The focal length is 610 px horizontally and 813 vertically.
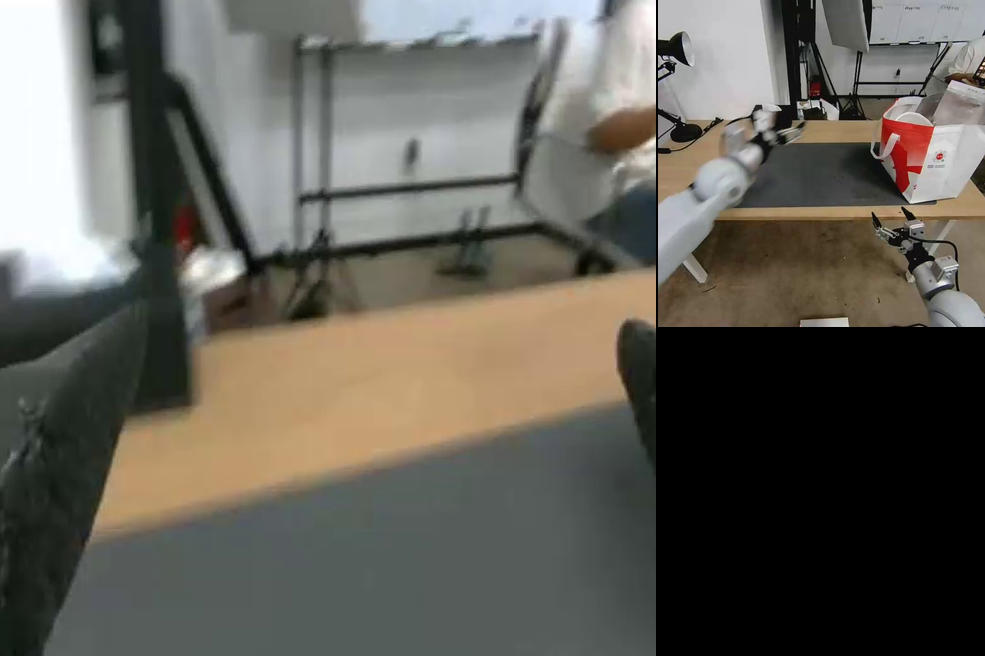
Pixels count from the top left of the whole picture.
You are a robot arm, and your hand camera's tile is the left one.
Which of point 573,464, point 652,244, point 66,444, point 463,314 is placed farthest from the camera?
point 652,244

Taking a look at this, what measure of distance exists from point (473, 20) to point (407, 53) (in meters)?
0.332

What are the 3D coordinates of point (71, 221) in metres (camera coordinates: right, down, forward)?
(-0.252, -0.078, 0.604)

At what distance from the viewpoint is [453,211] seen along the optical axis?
341.9 cm

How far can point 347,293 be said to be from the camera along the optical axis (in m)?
3.031

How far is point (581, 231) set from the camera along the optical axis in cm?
220.9

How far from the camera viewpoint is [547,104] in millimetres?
2300

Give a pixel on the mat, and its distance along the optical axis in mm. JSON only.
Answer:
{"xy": [360, 590], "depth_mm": 440}

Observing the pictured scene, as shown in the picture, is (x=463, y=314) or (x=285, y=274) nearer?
(x=463, y=314)

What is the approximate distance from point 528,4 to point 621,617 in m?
3.113

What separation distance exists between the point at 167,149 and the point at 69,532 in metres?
0.720

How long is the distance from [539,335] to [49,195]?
561 millimetres

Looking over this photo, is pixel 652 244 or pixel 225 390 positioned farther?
pixel 652 244

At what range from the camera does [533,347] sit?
72.7 centimetres

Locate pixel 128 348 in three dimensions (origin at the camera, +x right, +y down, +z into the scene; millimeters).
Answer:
(-39, 3, 121)

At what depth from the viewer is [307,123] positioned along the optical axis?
302.0 cm

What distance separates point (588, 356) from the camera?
0.715 m

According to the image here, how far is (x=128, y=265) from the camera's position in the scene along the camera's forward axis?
1.997 ft
